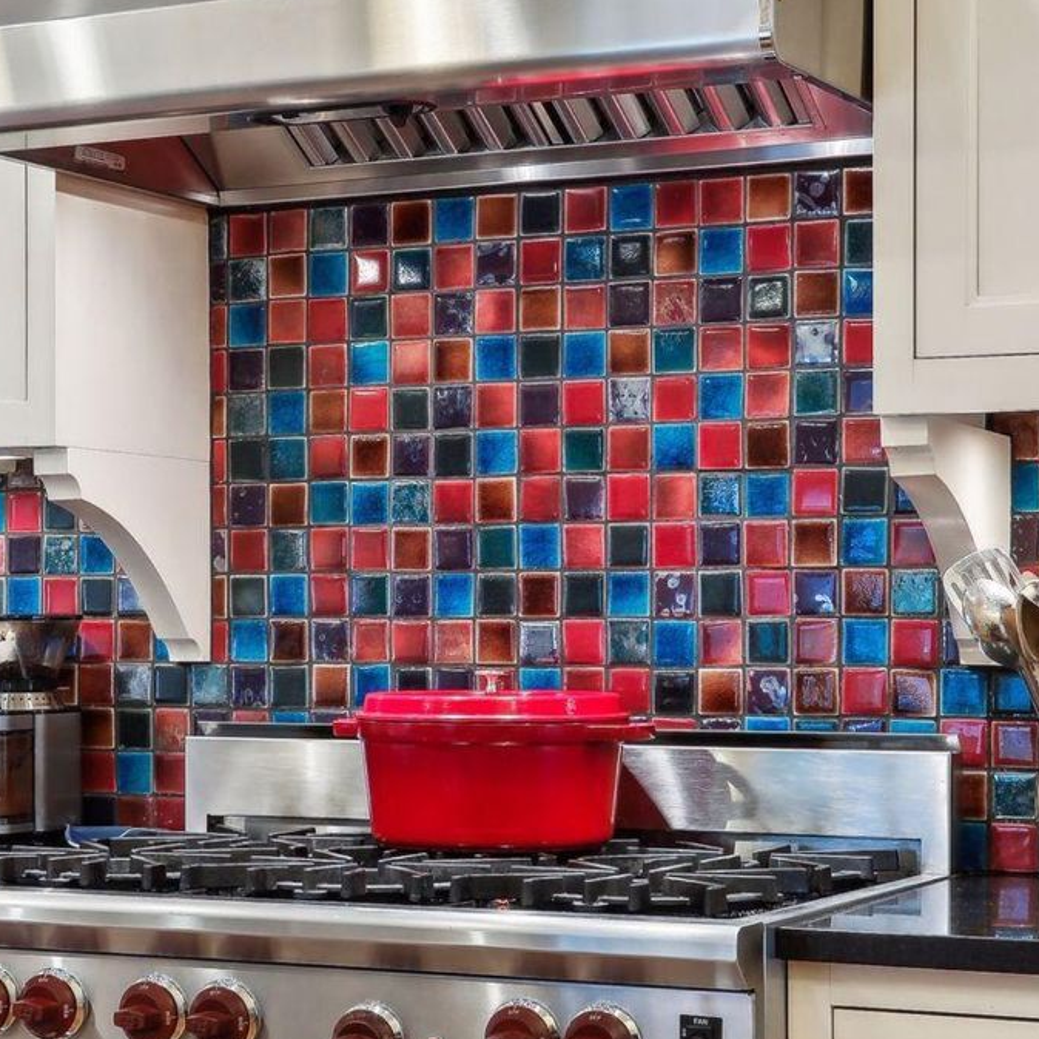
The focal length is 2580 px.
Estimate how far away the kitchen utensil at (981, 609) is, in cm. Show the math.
Edges: (993, 547), (991, 665)
Real span ≈ 11.2 cm
Span in pixels = √((993 - 991)² + (665 - 547)²) = 118 px
Distance = focal length × real span / span in pixels = 2580 × 11.2 / 118 = 244.9 cm
